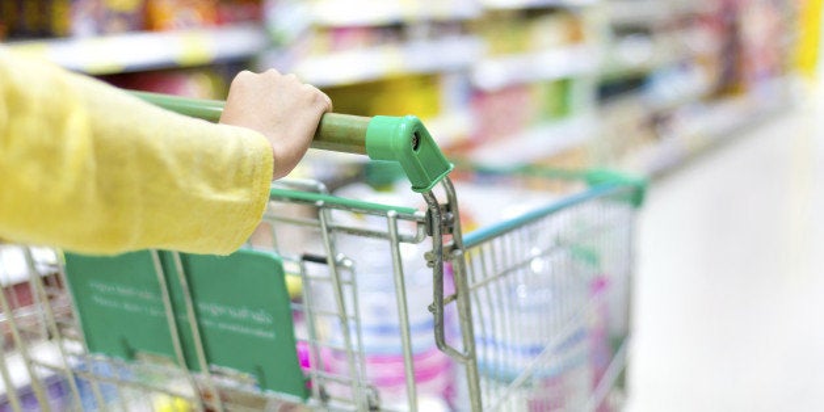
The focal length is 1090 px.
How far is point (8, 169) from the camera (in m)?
0.896
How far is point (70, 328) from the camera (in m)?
1.347
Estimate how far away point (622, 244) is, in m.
1.639
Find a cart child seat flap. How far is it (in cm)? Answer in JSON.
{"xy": [218, 312], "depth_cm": 121.2}
